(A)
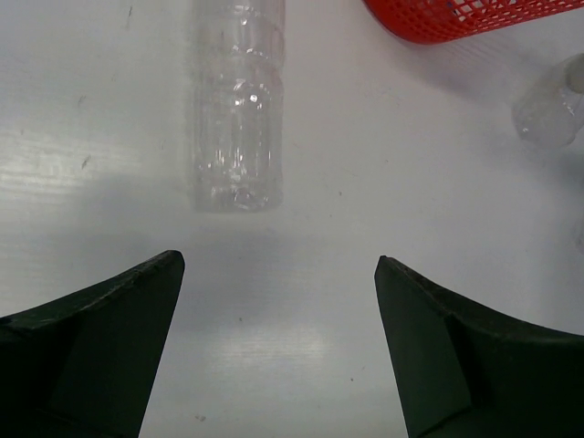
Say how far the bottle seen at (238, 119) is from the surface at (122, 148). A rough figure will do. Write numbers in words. Nine centimetres
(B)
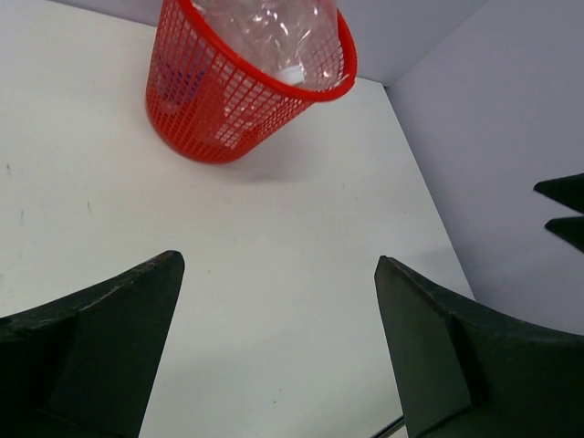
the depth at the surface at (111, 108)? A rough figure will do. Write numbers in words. Forty-eight centimetres
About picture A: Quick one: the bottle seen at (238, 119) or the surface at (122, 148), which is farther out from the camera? The bottle seen at (238, 119)
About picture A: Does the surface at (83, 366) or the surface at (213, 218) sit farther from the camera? The surface at (213, 218)
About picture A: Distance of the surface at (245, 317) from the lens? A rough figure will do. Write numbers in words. Thirty centimetres
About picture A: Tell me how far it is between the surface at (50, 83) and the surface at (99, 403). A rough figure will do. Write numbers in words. Twenty-two centimetres
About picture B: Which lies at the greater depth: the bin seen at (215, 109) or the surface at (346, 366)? The surface at (346, 366)
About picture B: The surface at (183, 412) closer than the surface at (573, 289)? Yes
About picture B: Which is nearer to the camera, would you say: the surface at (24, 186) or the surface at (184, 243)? The surface at (24, 186)
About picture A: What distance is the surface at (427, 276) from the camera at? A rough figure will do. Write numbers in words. Forty centimetres
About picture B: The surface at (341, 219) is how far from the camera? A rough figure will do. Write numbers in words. Sixty-five centimetres
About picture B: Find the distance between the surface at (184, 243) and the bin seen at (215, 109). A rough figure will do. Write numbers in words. Seventeen centimetres
